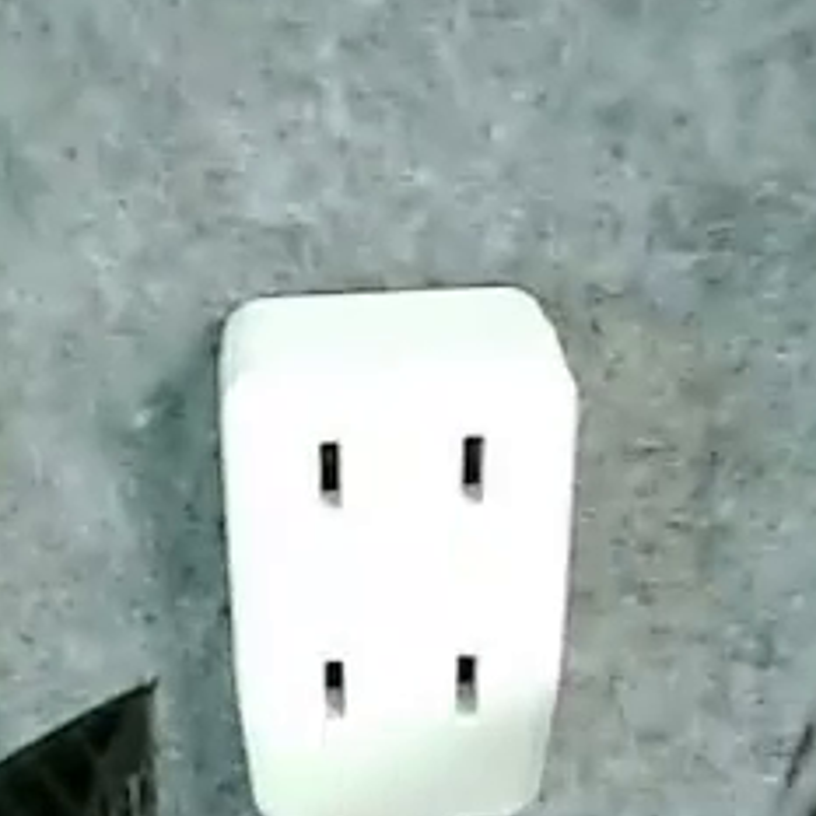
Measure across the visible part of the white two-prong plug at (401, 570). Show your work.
True size ≈ 2.9 cm
Opposite edges: (231, 578), (570, 564)
Size in pixels = √((570 − 231)² + (578 − 564)²) = 339 px
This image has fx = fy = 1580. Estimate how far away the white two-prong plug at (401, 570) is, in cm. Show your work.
Distance from the camera = focal length × true size / size in pixels = 1580 × 2.9 / 339 = 13.5 cm
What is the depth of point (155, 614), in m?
0.16
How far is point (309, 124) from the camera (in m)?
0.14
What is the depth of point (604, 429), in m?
0.15
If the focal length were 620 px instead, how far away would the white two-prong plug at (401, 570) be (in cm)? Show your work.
Distance from the camera = focal length × true size / size in pixels = 620 × 2.9 / 339 = 5.3 cm
